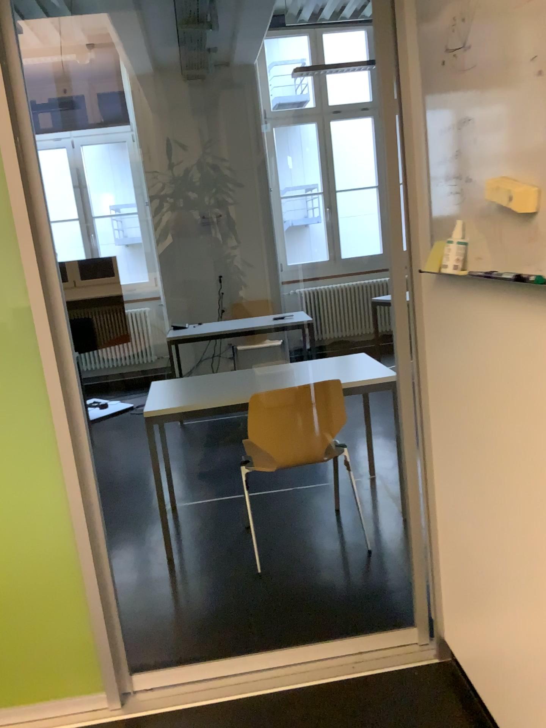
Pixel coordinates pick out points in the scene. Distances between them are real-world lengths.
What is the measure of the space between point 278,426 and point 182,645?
908mm

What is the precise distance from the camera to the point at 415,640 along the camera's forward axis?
205 cm

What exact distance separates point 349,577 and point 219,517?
91 centimetres

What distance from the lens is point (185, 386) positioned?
9.77 ft

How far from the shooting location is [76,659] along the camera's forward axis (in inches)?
75.7

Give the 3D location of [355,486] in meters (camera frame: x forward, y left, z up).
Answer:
(3.38, -0.47, -0.73)

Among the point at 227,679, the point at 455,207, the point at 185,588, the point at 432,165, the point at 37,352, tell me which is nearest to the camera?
the point at 455,207

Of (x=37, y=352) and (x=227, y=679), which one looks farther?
(x=227, y=679)

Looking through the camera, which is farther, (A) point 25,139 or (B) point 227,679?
(B) point 227,679

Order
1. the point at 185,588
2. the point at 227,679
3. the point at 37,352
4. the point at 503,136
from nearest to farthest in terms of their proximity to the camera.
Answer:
the point at 503,136
the point at 37,352
the point at 227,679
the point at 185,588

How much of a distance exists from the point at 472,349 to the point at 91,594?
1.34 metres

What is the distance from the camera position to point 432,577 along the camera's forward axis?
202cm

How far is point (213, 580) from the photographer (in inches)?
103

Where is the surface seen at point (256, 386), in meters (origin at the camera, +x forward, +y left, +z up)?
(2.91, 0.08, -0.15)

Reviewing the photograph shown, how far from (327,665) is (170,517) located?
1431 millimetres

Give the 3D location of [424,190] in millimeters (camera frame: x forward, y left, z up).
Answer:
(1663, -417, 454)

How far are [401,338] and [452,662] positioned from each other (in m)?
1.05

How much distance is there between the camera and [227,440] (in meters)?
4.53

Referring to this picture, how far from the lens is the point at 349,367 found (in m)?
2.91

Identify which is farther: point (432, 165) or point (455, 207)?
point (432, 165)

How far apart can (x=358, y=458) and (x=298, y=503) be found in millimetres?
511

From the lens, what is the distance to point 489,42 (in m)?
1.16

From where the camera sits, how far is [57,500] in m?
1.82
